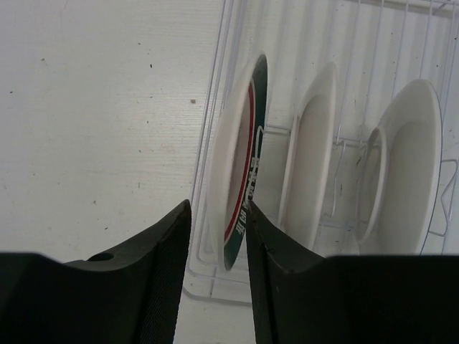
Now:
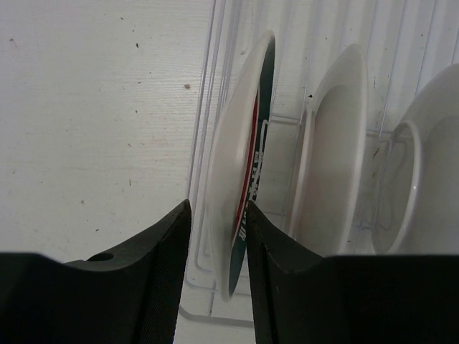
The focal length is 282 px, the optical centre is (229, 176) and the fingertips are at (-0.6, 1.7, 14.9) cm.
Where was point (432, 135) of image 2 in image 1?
[396, 138]
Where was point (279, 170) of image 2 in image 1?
[273, 175]
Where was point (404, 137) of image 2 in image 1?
[378, 142]
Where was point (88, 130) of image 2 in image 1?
[104, 137]
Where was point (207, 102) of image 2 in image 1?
[211, 114]
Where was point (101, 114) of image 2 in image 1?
[116, 123]
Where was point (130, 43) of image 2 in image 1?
[145, 64]
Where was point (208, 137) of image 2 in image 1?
[210, 145]
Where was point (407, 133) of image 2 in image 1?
[379, 138]
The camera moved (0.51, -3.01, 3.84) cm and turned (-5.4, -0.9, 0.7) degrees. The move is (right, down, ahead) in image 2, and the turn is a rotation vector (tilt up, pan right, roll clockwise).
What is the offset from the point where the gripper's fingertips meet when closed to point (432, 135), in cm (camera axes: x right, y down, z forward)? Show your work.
In image 1: (396, 138)
Lens distortion: small
With the camera's turn undone = (396, 138) rotated by (5.4, 0.9, -0.7) degrees = (404, 108)
Disparity in x = 404 − 432 = -28 px
Pixels from centre = 404 − 229 = 175 px
Depth = (focal length × move right − pixels from centre × move ahead) / disparity = (282 × 0.51 − 175 × 3.84) / (-28) = (143.82 − 672) / (-28) = -528.18 / (-28) = 18.9 cm
Right of the camera ≈ 13.8 cm
Down from the camera ≈ -2.8 cm
Offset = (right, down, depth) − fingertips = (13.8, -2.8, 18.9) − (-0.6, 1.7, 14.9) = (14.4, -4.5, 4.0) cm
Would the fingertips close on that exact spot? no
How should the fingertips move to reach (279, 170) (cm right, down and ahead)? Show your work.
In image 1: (273, 175)
Lens distortion: small
With the camera's turn undone = (273, 175) rotated by (5.4, 0.9, -0.7) degrees = (278, 148)
Disparity in y = 148 − 170 = -22 px
Pixels from centre = 148 − 176 = -28 px
Depth = (focal length × move down − pixels from centre × move ahead) / disparity = (282 × (-3.01) − (-28) × 3.84) / (-22) = (-848.82 − (-107.52)) / (-22) = -741.3 / (-22) = 33.7 cm
Right of the camera = (x − centre x) × depth / focal length = (279 − 229) × 33.7 / 282 = 6.0 cm
Down from the camera = (y − centre y) × depth / focal length = (170 − 176) × 33.7 / 282 = -0.7 cm
Offset = (right, down, depth) − fingertips = (6.0, -0.7, 33.7) − (-0.6, 1.7, 14.9) = (6.6, -2.4, 18.8) cm
Would the fingertips close on that exact spot? no
